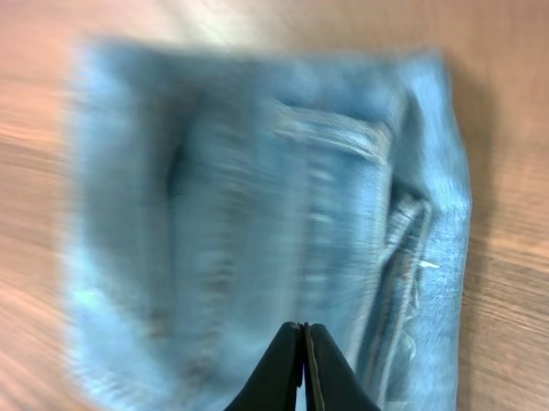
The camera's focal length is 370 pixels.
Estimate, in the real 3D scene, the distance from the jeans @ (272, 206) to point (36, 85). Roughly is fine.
~23 cm

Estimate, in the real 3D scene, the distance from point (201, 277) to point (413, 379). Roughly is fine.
~14 cm

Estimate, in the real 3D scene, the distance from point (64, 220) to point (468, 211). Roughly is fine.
~30 cm

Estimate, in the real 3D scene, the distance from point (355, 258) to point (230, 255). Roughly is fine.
~8 cm

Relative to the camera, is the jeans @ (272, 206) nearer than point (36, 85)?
yep

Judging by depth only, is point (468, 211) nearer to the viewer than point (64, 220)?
yep

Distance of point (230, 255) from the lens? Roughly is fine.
~24 cm

